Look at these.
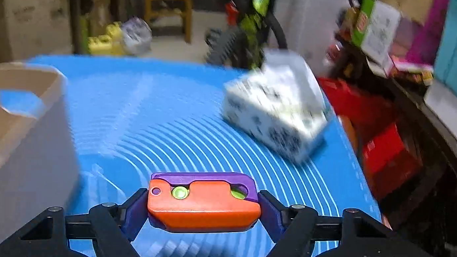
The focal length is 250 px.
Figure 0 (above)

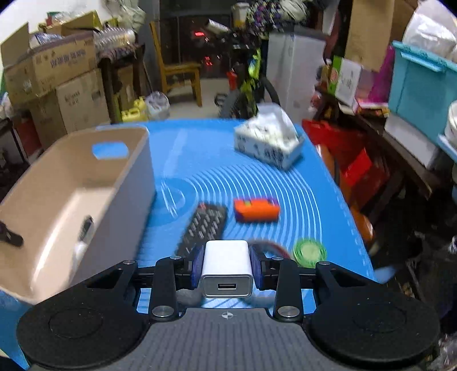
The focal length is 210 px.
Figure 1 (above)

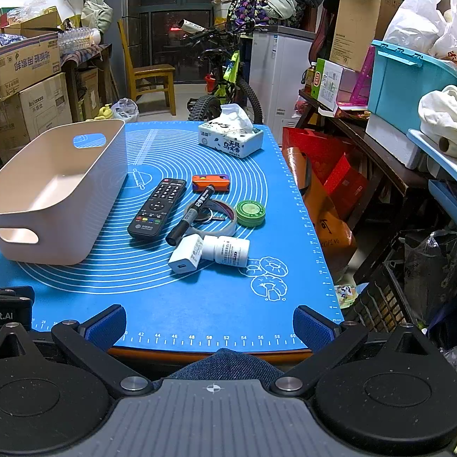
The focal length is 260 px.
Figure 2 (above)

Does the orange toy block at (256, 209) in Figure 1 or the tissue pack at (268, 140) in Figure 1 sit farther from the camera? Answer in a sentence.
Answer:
Of the orange toy block at (256, 209) in Figure 1 and the tissue pack at (268, 140) in Figure 1, the more distant from the viewpoint is the tissue pack.
